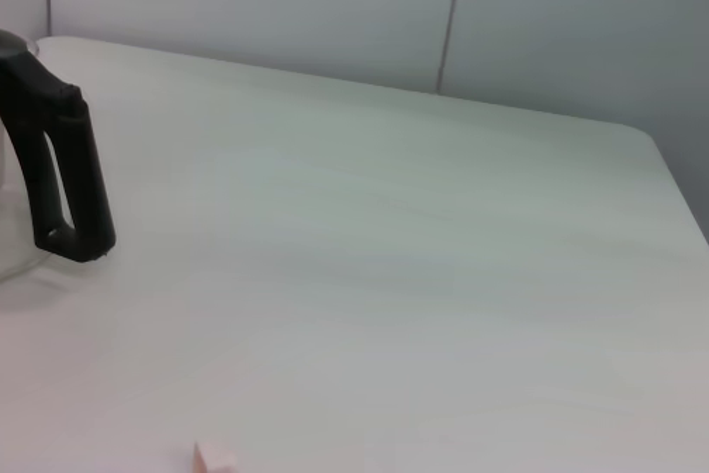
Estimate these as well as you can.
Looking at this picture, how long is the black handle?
I'd say 10.9 centimetres.

